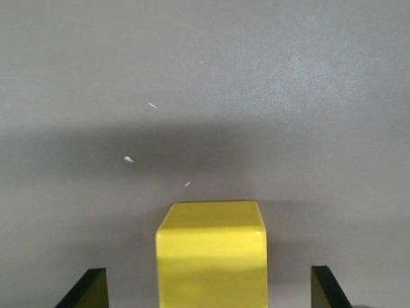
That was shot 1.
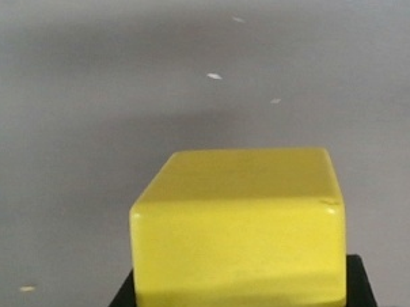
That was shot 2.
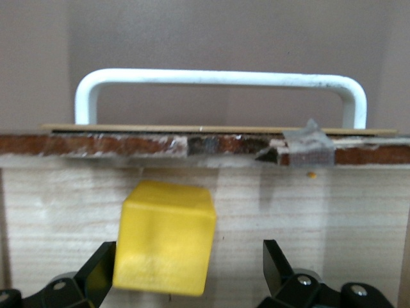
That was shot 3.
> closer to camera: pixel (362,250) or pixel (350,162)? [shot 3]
pixel (350,162)
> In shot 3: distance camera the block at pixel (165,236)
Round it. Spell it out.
five inches
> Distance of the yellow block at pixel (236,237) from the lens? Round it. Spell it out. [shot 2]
five inches
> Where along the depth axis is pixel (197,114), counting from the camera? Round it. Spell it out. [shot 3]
eleven inches
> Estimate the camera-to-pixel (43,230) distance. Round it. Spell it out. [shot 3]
seven inches
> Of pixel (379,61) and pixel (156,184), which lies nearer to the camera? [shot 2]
pixel (156,184)
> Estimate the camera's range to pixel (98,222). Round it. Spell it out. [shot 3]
seven inches
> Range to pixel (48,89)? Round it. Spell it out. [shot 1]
eight inches
